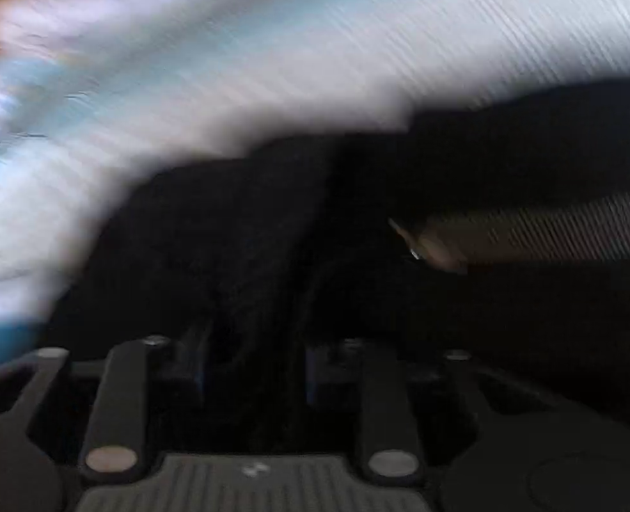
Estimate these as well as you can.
**Question:** Is point (78, 89) nearer to the camera than point (208, 77), or the other way round?
**Answer:** point (208, 77)

**Question:** What's the as-the-crow-flies distance from point (208, 77) to point (78, 89)? Answer in cm. Write numbers in words.
**Answer:** thirty-five centimetres

**Question:** How far does the camera sit from point (126, 370)? Answer in cm. Write numbers in words.
**Answer:** eight centimetres

**Question:** Between point (108, 98) and point (307, 72), what's closest to the camera?
**Answer:** point (307, 72)

**Question:** Is point (391, 13) more distant from the camera than 80 centimetres?
**Answer:** no

**Question:** Could you estimate how far point (290, 54) is from the camera? Answer in cm. Write numbers in words.
**Answer:** thirty-six centimetres

